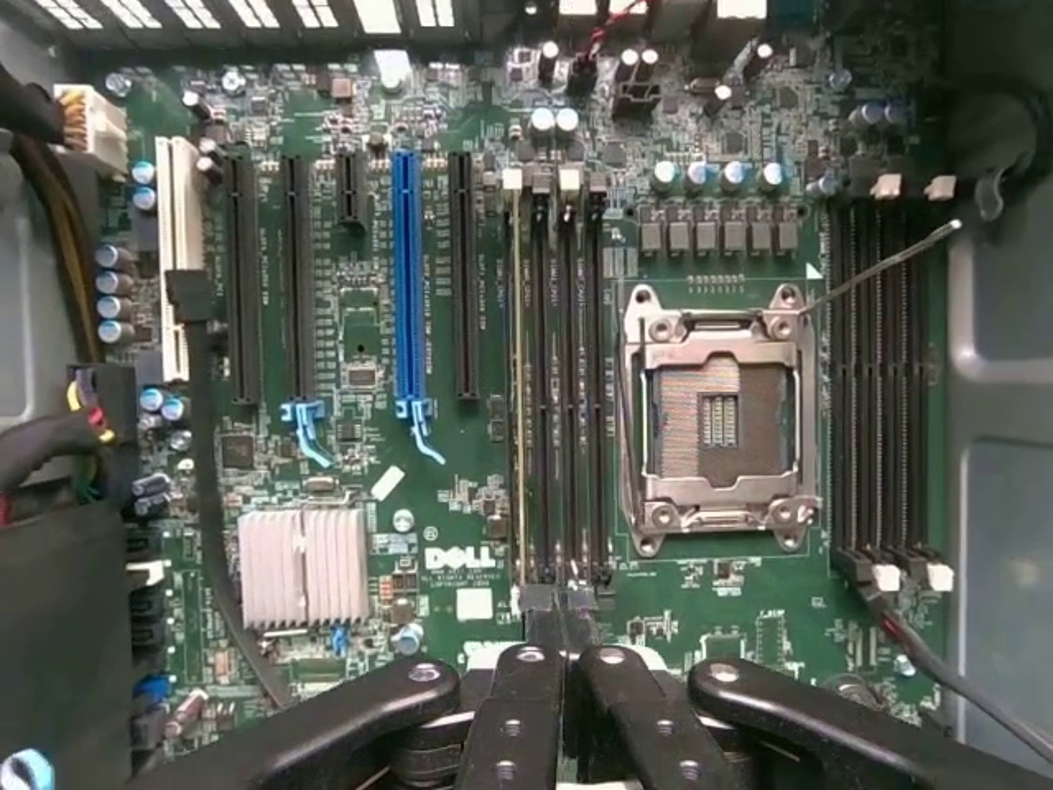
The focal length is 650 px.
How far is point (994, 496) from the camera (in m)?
0.230
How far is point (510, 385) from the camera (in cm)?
24.2
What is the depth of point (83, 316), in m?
0.231
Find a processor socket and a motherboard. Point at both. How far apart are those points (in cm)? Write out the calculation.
Processor socket: at (718, 404), depth ≈ 24.5 cm
Motherboard: at (528, 362), depth ≈ 24.2 cm
Gap in the image plane ≈ 7.3 cm
Depth gap = 24.5 − 24.2 = 0.3 cm
Distance = √(gap in the image plane² + depth gap²) = √(7.3² + 0.3²) = 7.3 cm
